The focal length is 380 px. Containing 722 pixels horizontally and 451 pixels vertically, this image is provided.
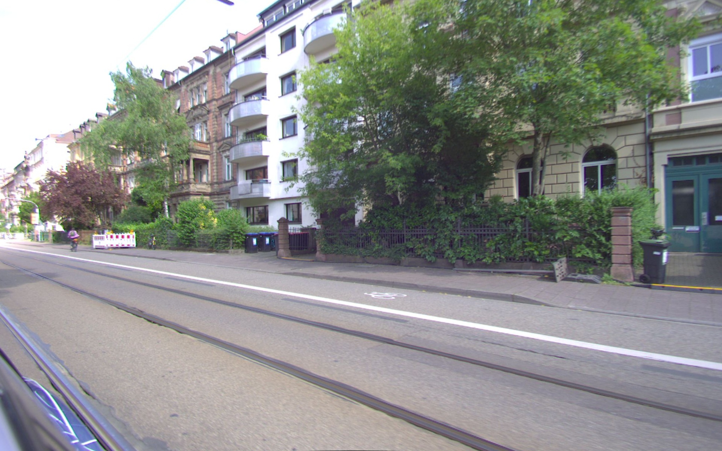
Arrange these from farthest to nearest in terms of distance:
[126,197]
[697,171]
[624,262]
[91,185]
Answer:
[126,197]
[91,185]
[697,171]
[624,262]

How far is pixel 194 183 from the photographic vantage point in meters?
31.6

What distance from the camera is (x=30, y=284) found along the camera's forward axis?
1029 cm

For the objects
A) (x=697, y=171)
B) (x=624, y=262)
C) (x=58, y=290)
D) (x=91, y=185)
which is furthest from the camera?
(x=91, y=185)

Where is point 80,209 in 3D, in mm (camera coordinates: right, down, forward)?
(-27896, -1473, 38110)

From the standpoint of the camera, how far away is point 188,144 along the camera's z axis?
102 feet

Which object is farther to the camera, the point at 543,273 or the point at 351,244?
the point at 351,244

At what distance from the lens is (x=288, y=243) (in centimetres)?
1707

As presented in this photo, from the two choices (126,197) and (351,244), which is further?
(126,197)

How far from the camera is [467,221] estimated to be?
11.3 m

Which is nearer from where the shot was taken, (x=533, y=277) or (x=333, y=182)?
(x=533, y=277)

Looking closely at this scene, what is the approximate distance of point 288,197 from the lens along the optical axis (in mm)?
25353

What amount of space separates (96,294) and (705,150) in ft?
58.4

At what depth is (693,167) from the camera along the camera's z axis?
40.2 feet

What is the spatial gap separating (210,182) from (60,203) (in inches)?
734

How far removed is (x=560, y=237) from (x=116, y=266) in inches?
645

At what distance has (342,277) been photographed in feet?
35.4

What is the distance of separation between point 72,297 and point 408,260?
29.6ft

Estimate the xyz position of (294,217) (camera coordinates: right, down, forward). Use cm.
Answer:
(-455, -52, 2807)

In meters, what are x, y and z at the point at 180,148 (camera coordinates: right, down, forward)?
(-14.05, -5.93, 30.18)

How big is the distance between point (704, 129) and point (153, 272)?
61.3 ft

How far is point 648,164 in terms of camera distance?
13.0m

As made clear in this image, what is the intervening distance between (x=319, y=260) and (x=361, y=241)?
7.05ft
